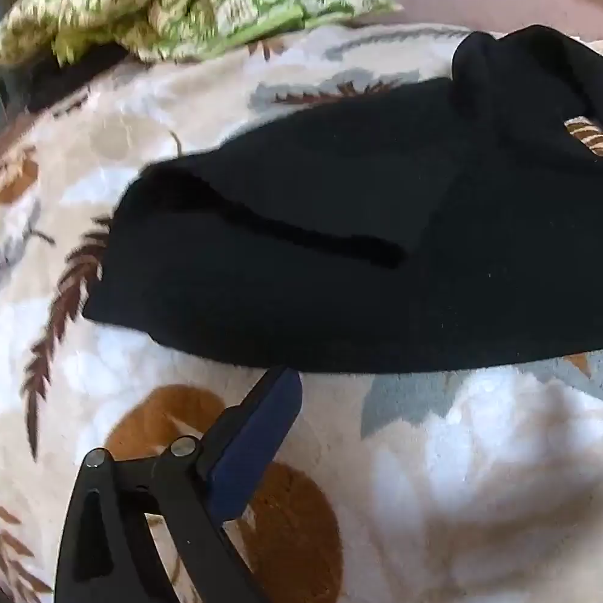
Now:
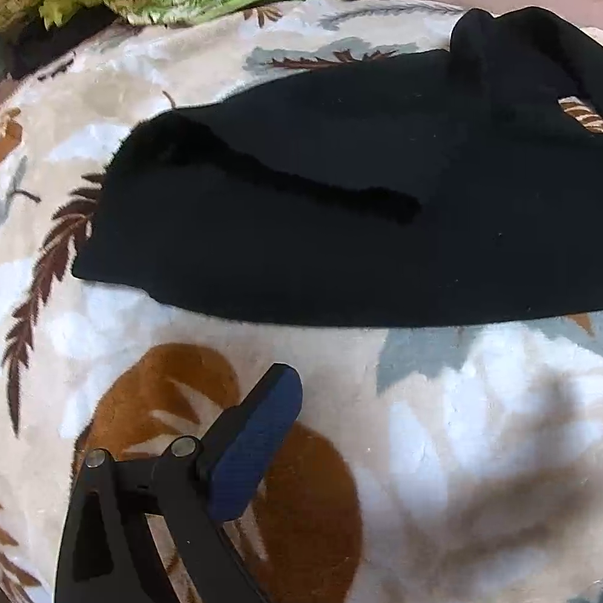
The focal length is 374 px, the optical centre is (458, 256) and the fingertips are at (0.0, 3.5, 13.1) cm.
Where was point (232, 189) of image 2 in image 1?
[228, 236]
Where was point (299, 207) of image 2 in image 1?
[291, 254]
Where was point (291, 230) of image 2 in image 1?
[283, 277]
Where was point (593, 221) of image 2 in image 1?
[595, 252]
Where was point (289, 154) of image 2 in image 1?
[279, 201]
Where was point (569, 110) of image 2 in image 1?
[576, 132]
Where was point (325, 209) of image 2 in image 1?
[316, 255]
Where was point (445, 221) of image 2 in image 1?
[436, 263]
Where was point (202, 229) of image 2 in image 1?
[200, 276]
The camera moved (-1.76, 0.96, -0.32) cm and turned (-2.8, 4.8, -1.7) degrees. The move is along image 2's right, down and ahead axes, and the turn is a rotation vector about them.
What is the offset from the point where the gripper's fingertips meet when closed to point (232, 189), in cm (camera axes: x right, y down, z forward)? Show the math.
Same point in image 1: (228, 236)
Lens distortion: significant, but it mostly cancels in the depth
Without the rotation = (228, 236) rotated by (2.8, -4.8, 1.7) degrees = (182, 208)
Parallax in x = 182 - 232 = -50 px
Pixels from centre = 182 - 458 = -276 px
Depth = (focal length · move right - pixels from centre · move ahead) / parallax = (374 · (-1.76) - (-276) · (-0.32)) / (-50) = (-658.24 - 88.32) / (-50) = -746.56 / (-50) = 14.9 cm
Right of the camera ≈ -10.5 cm
Down from the camera ≈ -3.1 cm
Offset = (right, down, depth) - fingertips = (-10.5, -3.1, 14.9) - (0.0, 3.5, 13.1) = (-10.5, -6.6, 1.8) cm
Between the fingers? no
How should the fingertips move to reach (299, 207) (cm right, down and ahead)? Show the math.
Same point in image 1: (291, 254)
Lens distortion: significant, but it mostly cancels in the depth
Without the rotation = (291, 254) rotated by (2.8, -4.8, 1.7) degrees = (252, 230)
Parallax in x = 252 - 299 = -47 px
Pixels from centre = 252 - 458 = -206 px
Depth = (focal length · move right - pixels from centre · move ahead) / parallax = (374 · (-1.76) - (-206) · (-0.32)) / (-47) = (-658.24 - 65.92) / (-47) = -724.16 / (-47) = 15.4 cm
Right of the camera ≈ -7.0 cm
Down from the camera ≈ -2.1 cm
Offset = (right, down, depth) - fingertips = (-7.0, -2.1, 15.4) - (0.0, 3.5, 13.1) = (-7.0, -5.6, 2.3) cm
Between the fingers? no
